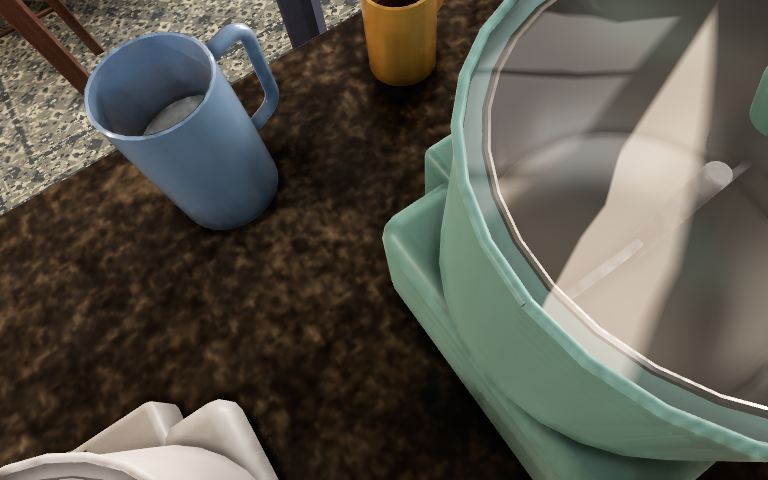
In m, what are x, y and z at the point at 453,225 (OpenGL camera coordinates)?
(0.028, 0.006, -0.188)

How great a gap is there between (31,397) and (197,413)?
15.4 centimetres

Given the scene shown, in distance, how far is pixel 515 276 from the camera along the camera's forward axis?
0.435 feet

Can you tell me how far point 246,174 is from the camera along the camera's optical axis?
356 mm

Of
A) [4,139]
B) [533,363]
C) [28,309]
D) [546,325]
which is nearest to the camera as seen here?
[546,325]

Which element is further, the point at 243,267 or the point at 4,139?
the point at 4,139

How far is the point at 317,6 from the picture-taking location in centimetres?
117.6

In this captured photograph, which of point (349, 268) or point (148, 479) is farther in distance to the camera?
point (349, 268)

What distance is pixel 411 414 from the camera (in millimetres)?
332

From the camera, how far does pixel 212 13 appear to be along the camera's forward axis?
69.86 inches

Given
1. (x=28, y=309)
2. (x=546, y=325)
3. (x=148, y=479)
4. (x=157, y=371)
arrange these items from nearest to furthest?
1. (x=546, y=325)
2. (x=148, y=479)
3. (x=157, y=371)
4. (x=28, y=309)

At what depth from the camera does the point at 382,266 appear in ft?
1.232

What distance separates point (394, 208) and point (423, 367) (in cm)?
13.1

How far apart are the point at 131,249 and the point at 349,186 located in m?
0.192

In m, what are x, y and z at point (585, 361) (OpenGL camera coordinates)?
(0.052, -0.031, -0.123)

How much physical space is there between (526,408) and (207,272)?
273 mm

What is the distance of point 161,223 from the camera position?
1.335 feet

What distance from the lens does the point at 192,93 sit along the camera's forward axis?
14.40 inches

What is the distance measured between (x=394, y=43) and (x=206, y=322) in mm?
273

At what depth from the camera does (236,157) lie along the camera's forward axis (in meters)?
0.336

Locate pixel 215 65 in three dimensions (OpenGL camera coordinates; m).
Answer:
(-0.106, 0.110, -0.297)

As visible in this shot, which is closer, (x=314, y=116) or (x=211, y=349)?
(x=211, y=349)

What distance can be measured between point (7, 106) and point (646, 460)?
2.147 meters
